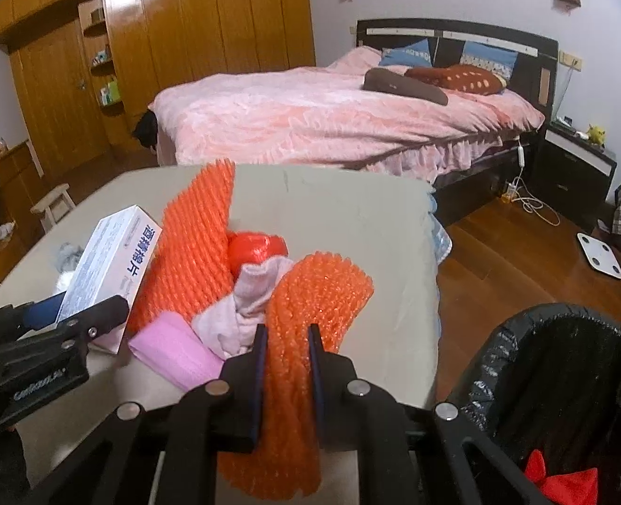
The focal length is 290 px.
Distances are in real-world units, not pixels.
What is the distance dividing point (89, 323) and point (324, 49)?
3.631 meters

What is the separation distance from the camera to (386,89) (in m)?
0.885

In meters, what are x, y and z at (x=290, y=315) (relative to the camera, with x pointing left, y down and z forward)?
(0.009, 0.028, 0.125)

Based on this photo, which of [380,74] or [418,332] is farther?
[380,74]

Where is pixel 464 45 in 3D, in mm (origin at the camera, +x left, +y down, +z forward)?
(-1117, -1456, 1423)

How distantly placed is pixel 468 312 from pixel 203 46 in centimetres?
316.4

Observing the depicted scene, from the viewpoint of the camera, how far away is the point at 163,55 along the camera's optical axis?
2095 mm

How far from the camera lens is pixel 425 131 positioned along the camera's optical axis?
78.0cm

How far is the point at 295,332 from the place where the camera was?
0.116m

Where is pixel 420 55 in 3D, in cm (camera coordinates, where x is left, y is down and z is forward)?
(-87.1, -150.5, 171.0)

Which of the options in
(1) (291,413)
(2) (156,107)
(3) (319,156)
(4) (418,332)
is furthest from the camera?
(2) (156,107)

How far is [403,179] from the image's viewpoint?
0.380m

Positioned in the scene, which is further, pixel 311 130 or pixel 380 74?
pixel 380 74

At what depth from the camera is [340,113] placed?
2.231ft

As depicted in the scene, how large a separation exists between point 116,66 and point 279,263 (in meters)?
3.106

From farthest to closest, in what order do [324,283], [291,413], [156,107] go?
[156,107] → [324,283] → [291,413]

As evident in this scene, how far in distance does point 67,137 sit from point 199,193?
11.719 ft

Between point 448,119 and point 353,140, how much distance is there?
0.430 meters

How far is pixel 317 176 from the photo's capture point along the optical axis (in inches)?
15.18

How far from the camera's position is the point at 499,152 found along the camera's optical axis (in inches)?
43.49

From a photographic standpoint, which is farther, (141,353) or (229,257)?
(229,257)

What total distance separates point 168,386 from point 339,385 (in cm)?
14.1

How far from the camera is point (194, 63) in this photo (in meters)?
2.331
